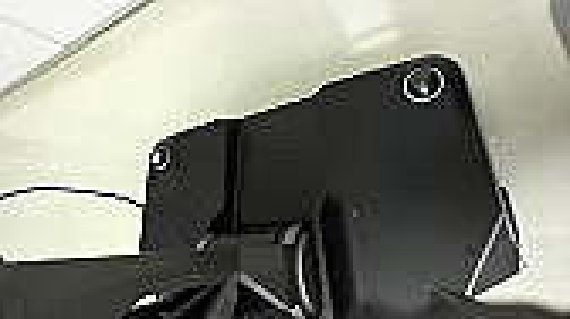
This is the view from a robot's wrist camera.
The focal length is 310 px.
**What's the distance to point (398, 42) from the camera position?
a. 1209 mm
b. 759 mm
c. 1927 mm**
b

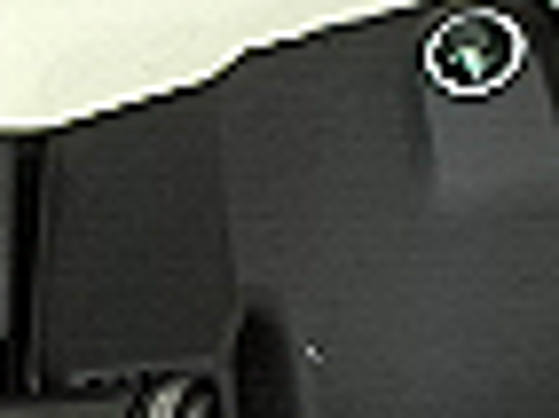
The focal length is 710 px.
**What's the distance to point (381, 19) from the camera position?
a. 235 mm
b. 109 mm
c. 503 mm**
c

